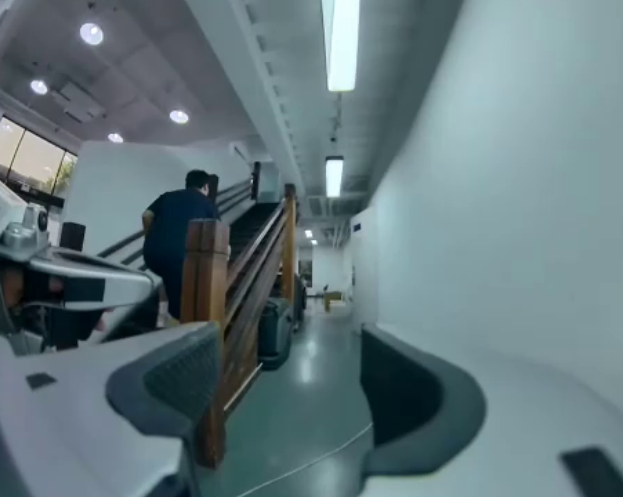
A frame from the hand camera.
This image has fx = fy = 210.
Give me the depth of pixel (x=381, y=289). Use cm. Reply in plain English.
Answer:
From the lens, pixel (x=381, y=289) is about 270.0 centimetres away.
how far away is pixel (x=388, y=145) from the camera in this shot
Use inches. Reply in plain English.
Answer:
Pixel (x=388, y=145) appears at a camera distance of 81.3 inches.
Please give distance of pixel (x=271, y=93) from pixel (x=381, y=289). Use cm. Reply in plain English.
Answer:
Pixel (x=381, y=289) lies at a distance from pixel (x=271, y=93) of about 254.0 centimetres.
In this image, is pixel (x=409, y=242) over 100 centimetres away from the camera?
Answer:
Yes.
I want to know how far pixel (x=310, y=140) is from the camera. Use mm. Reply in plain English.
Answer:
Measured from the camera, pixel (x=310, y=140) is 2274 millimetres away.
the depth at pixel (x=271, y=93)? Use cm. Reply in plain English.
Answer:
The distance from the camera to pixel (x=271, y=93) is 138.3 centimetres.
